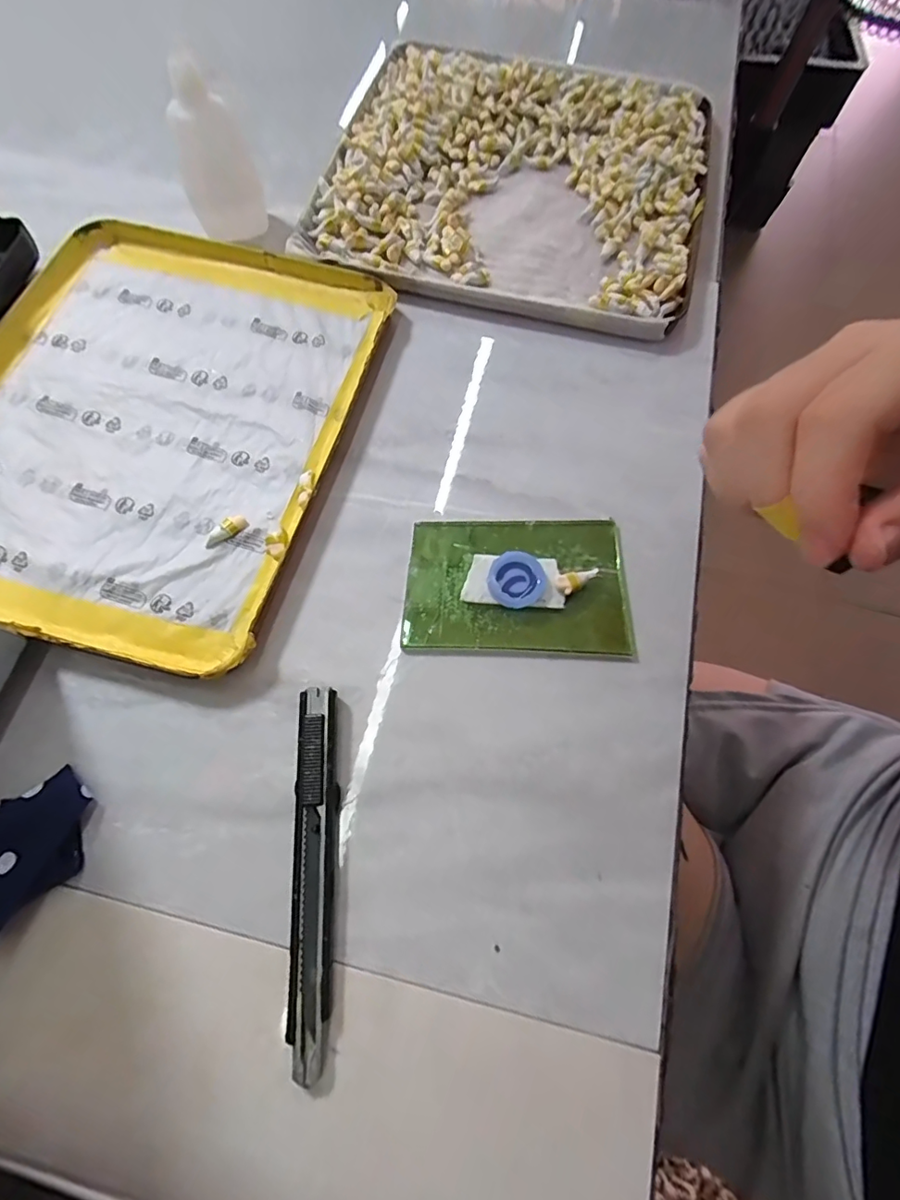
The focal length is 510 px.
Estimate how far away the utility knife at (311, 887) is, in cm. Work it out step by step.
Edge pixels: (323, 687), (305, 1089)
Physical size across the line of sight ≈ 15.7 cm
Size in pixels = √((323 - 305)² + (1089 - 687)²) = 402 px
Distance from the camera = focal length × physical size / size in pixels = 510 × 15.7 / 402 = 19.9 cm
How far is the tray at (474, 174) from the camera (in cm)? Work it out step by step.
Edge pixels: (335, 149), (699, 222)
Physical size across the line of sight ≈ 24.4 cm
Size in pixels = √((699 - 335)² + (222 - 149)²) = 371 px
Distance from the camera = focal length × physical size / size in pixels = 510 × 24.4 / 371 = 33.5 cm
